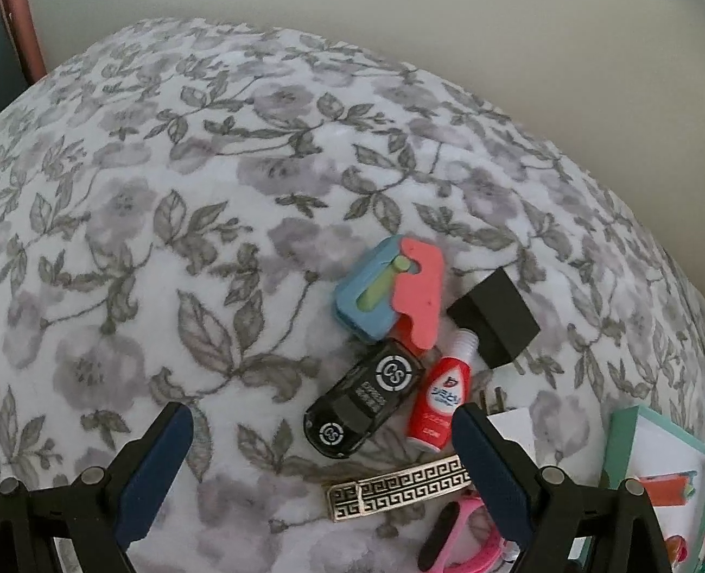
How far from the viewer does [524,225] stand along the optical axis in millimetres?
252

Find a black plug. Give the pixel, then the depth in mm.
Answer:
(495,318), 181 mm

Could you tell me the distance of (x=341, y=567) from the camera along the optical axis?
0.422ft

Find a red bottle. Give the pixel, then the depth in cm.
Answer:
[441, 400], 16.2 cm

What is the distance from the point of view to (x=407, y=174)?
252 mm

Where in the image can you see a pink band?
[457, 543]

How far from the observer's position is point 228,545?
12.3 cm

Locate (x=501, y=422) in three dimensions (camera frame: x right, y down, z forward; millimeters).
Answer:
(81, 70, 155)

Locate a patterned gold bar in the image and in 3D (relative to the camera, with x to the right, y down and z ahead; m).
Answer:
(398,488), at (0.025, 0.098, 0.142)

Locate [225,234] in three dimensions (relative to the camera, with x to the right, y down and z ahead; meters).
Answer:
(-0.081, -0.034, 0.203)

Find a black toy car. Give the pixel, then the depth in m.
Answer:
(362, 405), 0.148 m

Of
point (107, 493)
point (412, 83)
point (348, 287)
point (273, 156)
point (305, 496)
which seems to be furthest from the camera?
point (412, 83)

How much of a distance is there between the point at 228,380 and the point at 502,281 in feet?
0.56

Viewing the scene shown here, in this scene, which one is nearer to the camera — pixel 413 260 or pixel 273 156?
pixel 413 260

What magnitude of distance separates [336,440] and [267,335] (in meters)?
0.07

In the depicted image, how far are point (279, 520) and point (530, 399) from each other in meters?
0.17

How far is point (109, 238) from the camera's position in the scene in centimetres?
18.7

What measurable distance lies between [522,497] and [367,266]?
5.83 inches

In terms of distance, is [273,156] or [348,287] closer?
[348,287]

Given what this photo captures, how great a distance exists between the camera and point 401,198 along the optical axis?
0.787ft

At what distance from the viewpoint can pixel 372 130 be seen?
0.28 m

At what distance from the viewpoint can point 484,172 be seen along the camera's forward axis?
0.906ft

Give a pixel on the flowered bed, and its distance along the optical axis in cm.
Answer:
(115, 245), 18.6 cm
